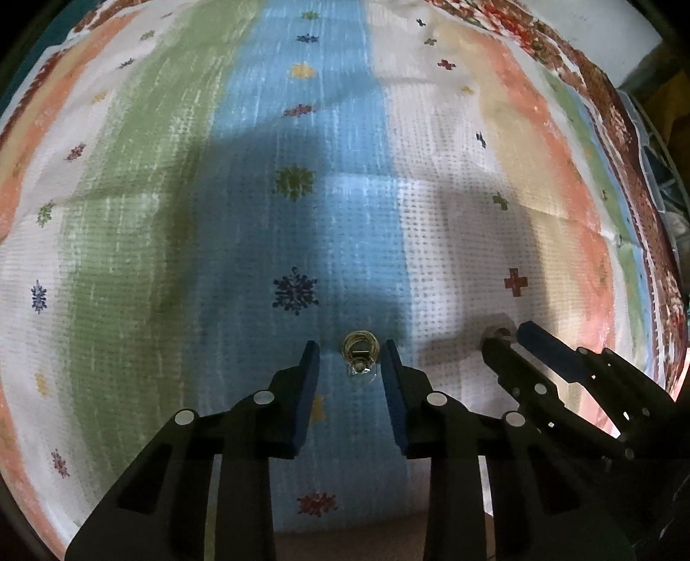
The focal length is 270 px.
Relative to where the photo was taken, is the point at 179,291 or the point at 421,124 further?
the point at 421,124

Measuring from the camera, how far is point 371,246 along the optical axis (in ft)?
0.454

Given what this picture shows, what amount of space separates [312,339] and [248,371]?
0.036m

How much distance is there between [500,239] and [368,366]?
0.399 feet

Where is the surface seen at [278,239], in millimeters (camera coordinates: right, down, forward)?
(-36, -23, 130)

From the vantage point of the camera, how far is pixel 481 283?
150 millimetres

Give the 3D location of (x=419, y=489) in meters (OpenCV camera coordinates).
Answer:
(0.042, 0.124, 0.122)

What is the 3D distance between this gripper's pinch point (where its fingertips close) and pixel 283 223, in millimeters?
74

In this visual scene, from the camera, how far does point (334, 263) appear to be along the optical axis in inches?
5.26

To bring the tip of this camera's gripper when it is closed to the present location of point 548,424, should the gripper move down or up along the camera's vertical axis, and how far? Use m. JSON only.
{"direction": "down", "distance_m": 0.022}

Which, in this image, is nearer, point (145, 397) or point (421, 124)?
point (145, 397)

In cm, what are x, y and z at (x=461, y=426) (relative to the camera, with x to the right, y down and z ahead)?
(3.3, 4.2, 6.5)

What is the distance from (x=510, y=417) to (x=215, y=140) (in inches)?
7.82

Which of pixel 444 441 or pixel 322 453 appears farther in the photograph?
pixel 322 453

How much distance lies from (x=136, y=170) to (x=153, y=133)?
0.101 ft

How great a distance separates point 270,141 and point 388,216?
0.273ft

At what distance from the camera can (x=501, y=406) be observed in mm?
141

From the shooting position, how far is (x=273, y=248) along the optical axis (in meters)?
0.129

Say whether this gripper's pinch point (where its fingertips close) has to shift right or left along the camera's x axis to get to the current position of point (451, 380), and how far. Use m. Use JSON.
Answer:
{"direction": "right", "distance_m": 0.058}

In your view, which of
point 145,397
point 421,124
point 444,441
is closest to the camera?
point 444,441

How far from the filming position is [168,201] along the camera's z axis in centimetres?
11.8

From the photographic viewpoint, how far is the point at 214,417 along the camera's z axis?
7.0cm

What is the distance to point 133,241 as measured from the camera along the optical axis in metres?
0.109

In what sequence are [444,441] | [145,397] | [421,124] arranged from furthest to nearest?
[421,124] > [145,397] > [444,441]

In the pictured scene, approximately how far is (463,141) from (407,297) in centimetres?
13.0

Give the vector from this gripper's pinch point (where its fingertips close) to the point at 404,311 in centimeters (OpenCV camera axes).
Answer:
(2.9, -2.1, 0.7)

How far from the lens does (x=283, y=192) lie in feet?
0.436
